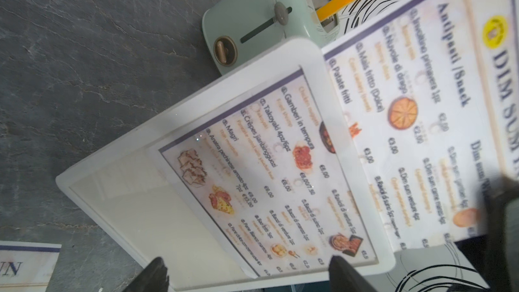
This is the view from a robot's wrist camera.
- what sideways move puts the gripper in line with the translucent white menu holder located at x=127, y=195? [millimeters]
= left 89
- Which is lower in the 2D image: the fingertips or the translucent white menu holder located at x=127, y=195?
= the fingertips
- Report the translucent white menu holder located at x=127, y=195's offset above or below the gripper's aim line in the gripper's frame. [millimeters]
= down 21
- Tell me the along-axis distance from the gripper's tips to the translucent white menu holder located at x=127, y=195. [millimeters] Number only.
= 62
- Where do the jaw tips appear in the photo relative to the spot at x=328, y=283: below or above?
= above
